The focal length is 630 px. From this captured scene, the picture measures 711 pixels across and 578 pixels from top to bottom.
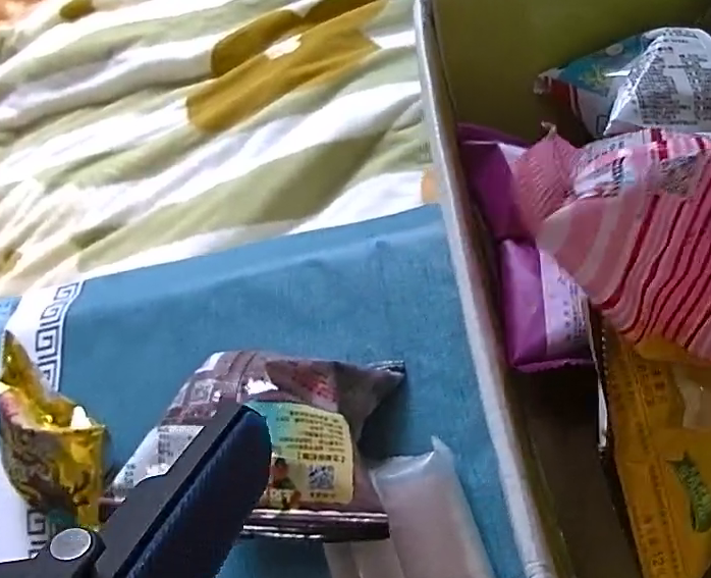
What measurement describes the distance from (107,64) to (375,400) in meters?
0.773

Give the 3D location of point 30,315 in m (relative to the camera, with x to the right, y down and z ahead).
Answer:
(-0.241, 0.024, 0.413)

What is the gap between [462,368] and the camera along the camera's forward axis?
12.43 inches

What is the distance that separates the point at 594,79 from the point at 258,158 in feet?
1.460

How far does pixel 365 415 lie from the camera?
286 mm

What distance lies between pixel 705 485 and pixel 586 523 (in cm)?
8.4

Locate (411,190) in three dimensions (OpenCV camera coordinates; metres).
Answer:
(0.052, -0.094, 0.593)

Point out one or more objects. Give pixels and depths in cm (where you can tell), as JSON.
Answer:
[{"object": "gold wrapper", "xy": [39, 437], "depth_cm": 29.4}, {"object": "yellow chip bag", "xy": [691, 478], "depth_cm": 18.1}, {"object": "flowered quilt", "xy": [79, 91], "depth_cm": 84.7}, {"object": "cardboard box", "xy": [482, 264]}, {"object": "pink striped bag", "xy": [680, 244], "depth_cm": 15.5}, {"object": "brown snack pack", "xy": [293, 427], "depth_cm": 24.0}]

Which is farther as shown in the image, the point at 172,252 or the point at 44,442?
the point at 172,252

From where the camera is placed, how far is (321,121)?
2.168ft

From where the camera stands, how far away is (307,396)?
258 millimetres

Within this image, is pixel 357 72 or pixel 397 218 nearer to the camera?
pixel 397 218

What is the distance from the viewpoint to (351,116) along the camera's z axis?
652 mm

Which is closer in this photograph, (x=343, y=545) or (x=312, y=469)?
(x=312, y=469)

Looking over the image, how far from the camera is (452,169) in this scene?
0.735 ft

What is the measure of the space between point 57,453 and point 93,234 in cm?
45.7

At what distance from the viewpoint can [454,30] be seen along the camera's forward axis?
29.0cm

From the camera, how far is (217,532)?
3.87 inches
